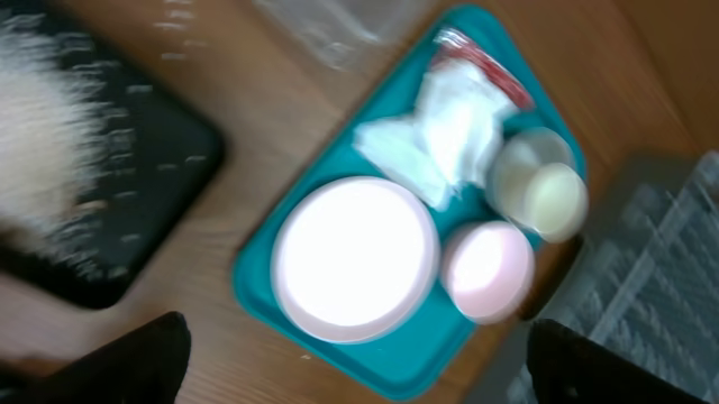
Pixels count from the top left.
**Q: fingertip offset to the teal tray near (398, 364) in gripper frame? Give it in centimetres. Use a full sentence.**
The gripper-frame move from the fingertips to the teal tray near (398, 364) is 4.8 cm to the right, 32.0 cm down and 25.9 cm forward.

